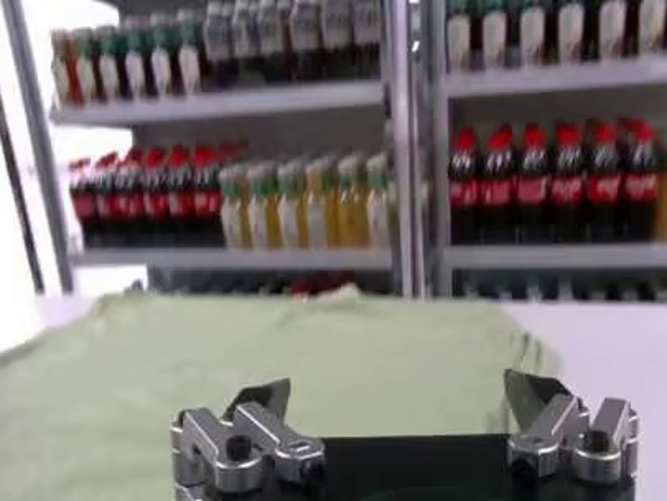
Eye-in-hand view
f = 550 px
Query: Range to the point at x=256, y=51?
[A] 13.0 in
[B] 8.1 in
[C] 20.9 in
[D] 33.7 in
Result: D
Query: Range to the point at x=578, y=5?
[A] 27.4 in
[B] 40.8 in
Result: A
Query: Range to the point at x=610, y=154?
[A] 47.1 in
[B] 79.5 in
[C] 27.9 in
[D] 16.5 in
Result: C
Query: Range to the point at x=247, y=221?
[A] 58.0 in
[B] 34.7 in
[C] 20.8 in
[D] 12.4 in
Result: B
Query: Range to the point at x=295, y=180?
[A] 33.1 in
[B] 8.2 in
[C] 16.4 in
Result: A
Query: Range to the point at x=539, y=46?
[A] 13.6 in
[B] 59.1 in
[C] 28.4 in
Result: C
